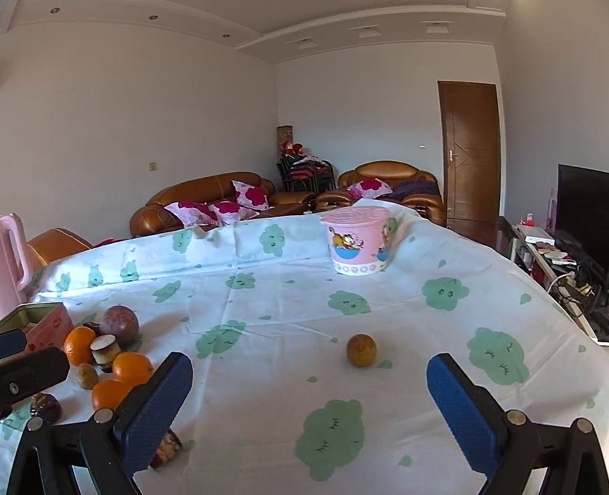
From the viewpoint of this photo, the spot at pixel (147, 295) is forty centimetres away.
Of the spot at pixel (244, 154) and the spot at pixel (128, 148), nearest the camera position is the spot at pixel (128, 148).
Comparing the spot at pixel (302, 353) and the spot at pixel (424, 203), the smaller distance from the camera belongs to the spot at pixel (302, 353).
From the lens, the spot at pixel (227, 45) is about three hundred twenty-five centimetres away.
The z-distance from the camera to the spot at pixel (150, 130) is two hundred forty-nine centimetres.
